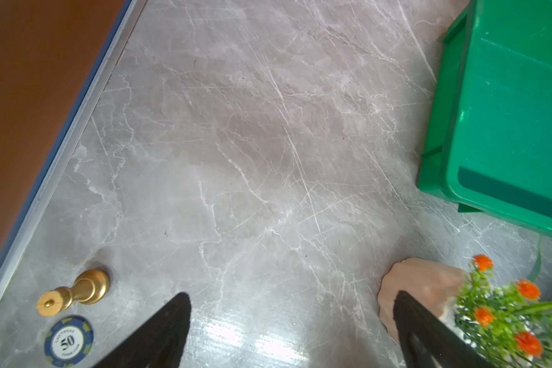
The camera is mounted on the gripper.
**Based on this photo, does the orange flower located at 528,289 appear left of the end effector?**
nope

**Considering only the image's vertical axis, to reach the orange flower, which way does the green storage box located at 511,154 need to move?**
down

**To get to the green storage box located at 511,154, which way along the depth axis does the orange flower move, closer to the camera or farther from it?**
farther

**Is the blue poker chip close enough for the gripper's fingertips, given they can travel 40 centimetres at most?**
yep

**On the image's horizontal axis, does the green storage box located at 511,154 fall left or right of the blue poker chip?**
right

